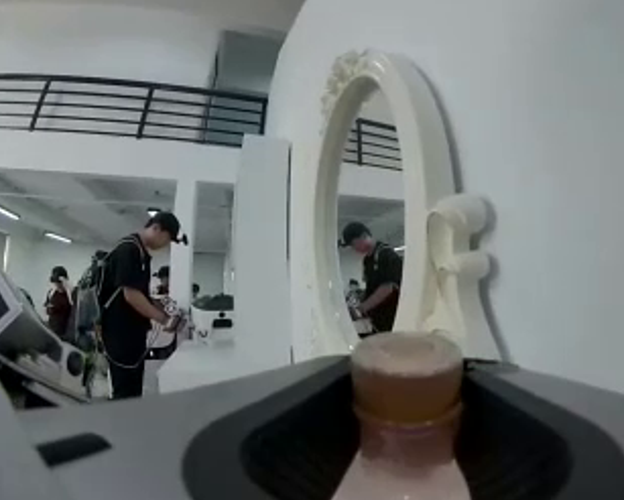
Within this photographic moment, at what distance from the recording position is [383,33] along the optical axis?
21.99 inches

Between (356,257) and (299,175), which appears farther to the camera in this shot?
(299,175)

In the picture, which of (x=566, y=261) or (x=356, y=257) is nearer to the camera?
(x=566, y=261)

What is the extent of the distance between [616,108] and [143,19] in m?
6.087

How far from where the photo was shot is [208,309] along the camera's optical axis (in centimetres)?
281.0

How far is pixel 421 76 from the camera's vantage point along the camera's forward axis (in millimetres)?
417

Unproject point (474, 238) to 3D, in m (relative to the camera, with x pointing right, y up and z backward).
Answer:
(0.187, 0.009, -0.322)

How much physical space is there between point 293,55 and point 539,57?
6.907 feet

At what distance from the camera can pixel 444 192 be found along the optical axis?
0.333 meters

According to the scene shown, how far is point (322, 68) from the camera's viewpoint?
1089 mm

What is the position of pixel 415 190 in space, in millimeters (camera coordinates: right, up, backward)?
(123, 72, -349)

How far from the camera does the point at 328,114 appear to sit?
28.53 inches

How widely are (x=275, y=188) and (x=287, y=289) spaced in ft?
1.731

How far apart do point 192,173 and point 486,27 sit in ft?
12.751

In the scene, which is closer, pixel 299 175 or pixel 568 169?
pixel 568 169

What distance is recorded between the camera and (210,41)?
423.5 centimetres

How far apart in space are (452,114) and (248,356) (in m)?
1.421

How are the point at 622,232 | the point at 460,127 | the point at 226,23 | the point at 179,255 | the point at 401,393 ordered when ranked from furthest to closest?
the point at 226,23, the point at 179,255, the point at 460,127, the point at 622,232, the point at 401,393

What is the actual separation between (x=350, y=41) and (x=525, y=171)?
29.79 inches

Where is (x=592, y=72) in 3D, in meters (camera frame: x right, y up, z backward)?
(0.228, 0.148, -0.158)

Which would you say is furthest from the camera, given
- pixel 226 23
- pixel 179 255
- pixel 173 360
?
pixel 226 23

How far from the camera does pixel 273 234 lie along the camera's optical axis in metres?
1.597

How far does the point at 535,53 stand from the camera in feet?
0.694
